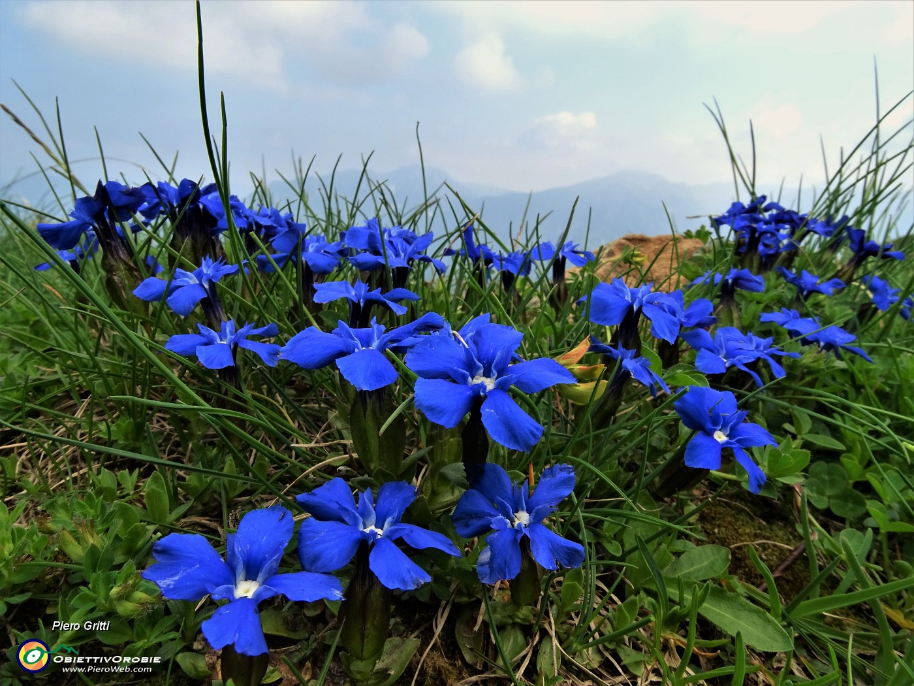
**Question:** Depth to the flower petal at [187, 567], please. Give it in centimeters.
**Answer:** Roughly 7.2cm.

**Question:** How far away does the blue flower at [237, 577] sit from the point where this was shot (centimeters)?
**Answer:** Close to 7.4cm.

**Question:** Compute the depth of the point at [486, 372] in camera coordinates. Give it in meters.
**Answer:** Close to 0.082m.

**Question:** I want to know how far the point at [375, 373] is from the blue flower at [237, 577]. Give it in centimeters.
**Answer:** The distance is about 2.9cm.

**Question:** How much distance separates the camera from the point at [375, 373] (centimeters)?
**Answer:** Estimated at 8.2cm.

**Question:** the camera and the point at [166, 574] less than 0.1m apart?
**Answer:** Yes

